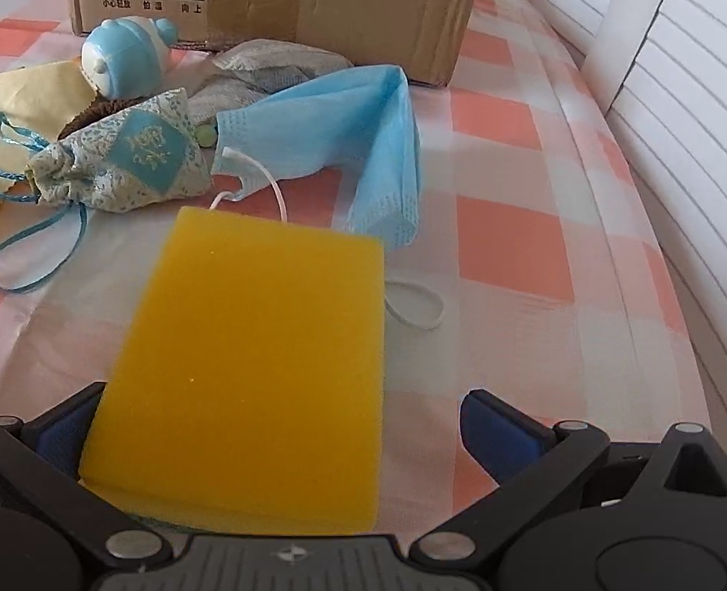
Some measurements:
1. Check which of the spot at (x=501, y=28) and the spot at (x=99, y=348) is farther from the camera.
For the spot at (x=501, y=28) versus the spot at (x=99, y=348), the deeper object is the spot at (x=501, y=28).
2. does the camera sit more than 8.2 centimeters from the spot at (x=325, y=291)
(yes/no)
Yes.
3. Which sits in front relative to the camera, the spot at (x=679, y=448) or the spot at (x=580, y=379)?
Checking the spot at (x=679, y=448) against the spot at (x=580, y=379), the one with less depth is the spot at (x=679, y=448).
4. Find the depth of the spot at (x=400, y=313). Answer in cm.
The distance from the camera to the spot at (x=400, y=313) is 19.6 centimeters.
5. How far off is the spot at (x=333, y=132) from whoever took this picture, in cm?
Measured from the camera, the spot at (x=333, y=132) is 19.4 centimeters away.
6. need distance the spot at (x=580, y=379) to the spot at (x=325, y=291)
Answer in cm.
In the real scene, the spot at (x=580, y=379) and the spot at (x=325, y=291) are separated by 11.0 centimeters, point to point.
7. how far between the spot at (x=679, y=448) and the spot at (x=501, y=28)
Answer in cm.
The Euclidean distance from the spot at (x=679, y=448) to the spot at (x=501, y=28) measures 41.7 centimeters.
